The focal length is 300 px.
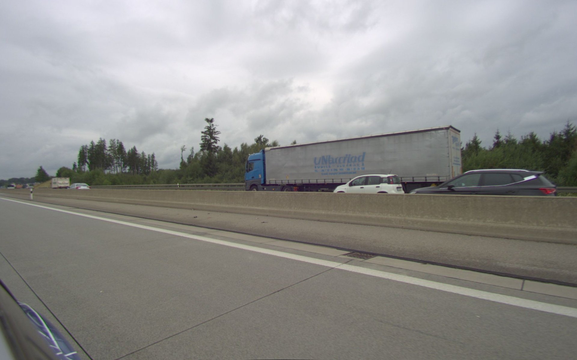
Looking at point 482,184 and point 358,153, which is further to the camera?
point 358,153

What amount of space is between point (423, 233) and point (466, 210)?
1.08 m

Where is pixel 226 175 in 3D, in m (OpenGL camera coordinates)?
(-13.60, 0.68, -71.34)

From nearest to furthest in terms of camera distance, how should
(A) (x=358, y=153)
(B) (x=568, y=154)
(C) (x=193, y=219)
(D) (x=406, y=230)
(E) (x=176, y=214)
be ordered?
(D) (x=406, y=230) → (C) (x=193, y=219) → (E) (x=176, y=214) → (A) (x=358, y=153) → (B) (x=568, y=154)

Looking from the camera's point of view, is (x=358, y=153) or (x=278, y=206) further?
(x=358, y=153)

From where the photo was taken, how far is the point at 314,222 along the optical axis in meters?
9.47

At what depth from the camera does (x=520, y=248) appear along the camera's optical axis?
5.76 meters

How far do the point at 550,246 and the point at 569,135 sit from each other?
4933 cm

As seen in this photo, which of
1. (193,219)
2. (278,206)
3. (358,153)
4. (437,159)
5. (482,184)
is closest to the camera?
(278,206)

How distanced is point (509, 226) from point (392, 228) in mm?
2486

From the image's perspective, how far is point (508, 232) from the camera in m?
6.39

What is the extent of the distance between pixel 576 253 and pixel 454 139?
11.5 m

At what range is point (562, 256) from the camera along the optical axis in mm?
5100

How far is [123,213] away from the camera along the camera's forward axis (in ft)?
50.6

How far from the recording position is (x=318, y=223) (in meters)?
9.32

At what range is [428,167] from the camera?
1637 cm

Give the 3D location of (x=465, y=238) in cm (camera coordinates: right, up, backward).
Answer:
(399, -127, -660)

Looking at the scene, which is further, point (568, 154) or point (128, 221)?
point (568, 154)

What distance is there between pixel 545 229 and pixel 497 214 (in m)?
0.84

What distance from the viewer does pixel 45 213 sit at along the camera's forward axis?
1665cm

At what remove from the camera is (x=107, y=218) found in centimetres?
1321

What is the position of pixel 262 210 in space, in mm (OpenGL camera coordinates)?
(-821, -1151, -11344)

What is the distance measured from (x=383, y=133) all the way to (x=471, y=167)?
16.4 feet
